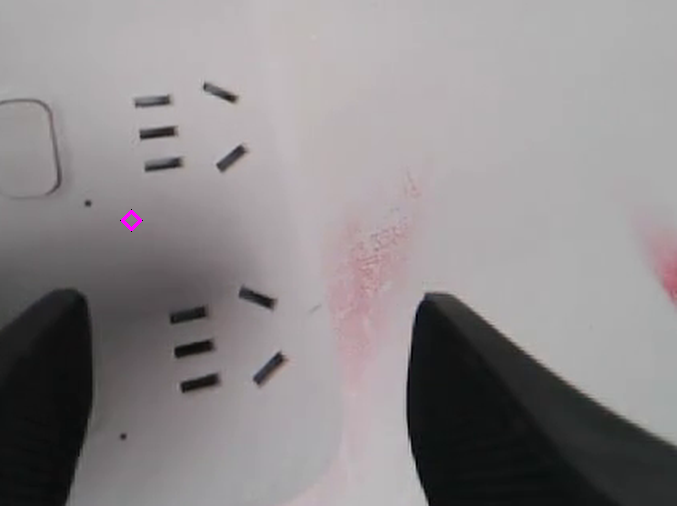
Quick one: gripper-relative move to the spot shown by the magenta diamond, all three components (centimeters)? 2.2 cm left, 1.2 cm up, 3.5 cm forward
